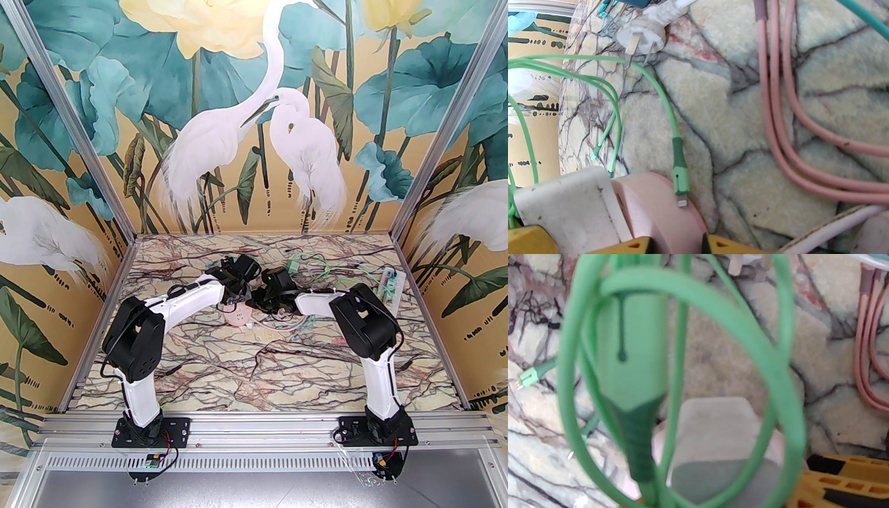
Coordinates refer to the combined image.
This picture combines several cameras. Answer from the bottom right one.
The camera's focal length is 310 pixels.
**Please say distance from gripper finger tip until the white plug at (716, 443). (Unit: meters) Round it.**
0.02

